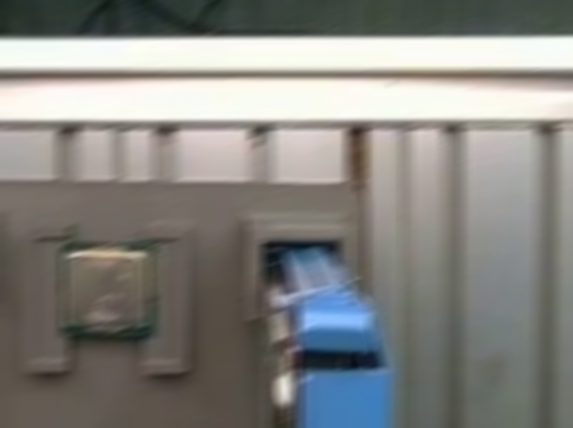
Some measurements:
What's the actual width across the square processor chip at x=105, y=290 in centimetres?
3.5 cm
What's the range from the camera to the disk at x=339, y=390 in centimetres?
19.1 cm
